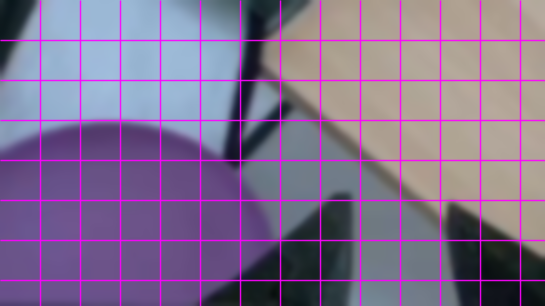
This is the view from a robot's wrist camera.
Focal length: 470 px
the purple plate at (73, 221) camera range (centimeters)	31
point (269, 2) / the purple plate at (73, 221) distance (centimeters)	20
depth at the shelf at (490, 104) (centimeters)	23
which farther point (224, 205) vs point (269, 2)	point (224, 205)
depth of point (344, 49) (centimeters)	22
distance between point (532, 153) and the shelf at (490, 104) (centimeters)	3
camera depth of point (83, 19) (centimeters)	35
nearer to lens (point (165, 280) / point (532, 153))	point (532, 153)
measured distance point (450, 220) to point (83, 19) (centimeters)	33
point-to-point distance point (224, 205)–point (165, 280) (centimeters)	6
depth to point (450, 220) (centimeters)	10
